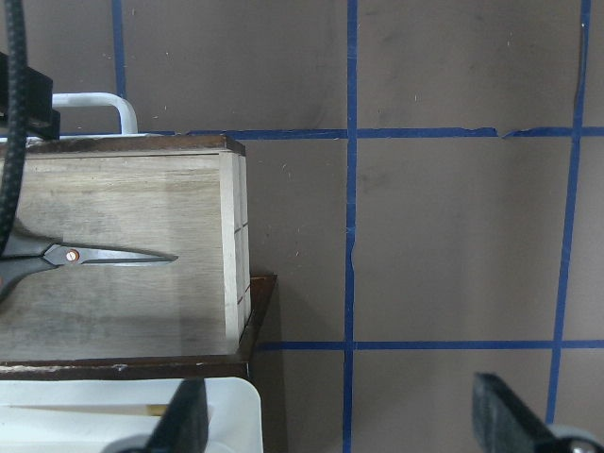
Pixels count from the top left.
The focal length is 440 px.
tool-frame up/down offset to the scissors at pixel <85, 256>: Up: 26 mm.
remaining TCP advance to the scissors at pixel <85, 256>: 130 mm.
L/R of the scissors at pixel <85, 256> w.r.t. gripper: Left.
